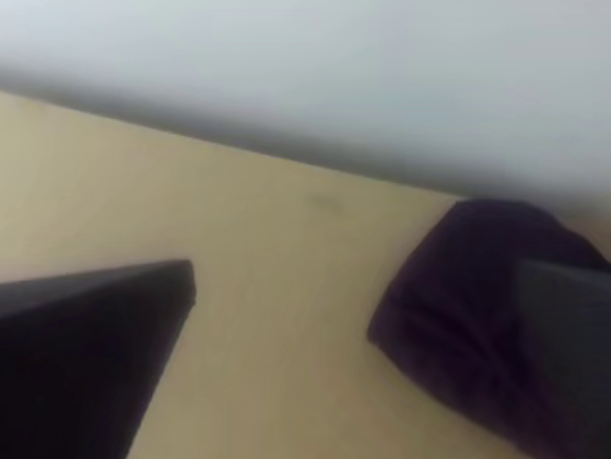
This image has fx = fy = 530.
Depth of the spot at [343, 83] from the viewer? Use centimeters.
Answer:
Approx. 53.0 cm
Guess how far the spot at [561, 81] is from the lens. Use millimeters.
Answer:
Approx. 478 mm
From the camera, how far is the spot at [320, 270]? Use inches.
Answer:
Approx. 16.0 in
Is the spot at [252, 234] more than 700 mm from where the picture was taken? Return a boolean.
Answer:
False
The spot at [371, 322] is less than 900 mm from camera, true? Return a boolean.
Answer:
True
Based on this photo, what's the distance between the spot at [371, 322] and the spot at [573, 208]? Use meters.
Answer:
Approx. 0.410 m
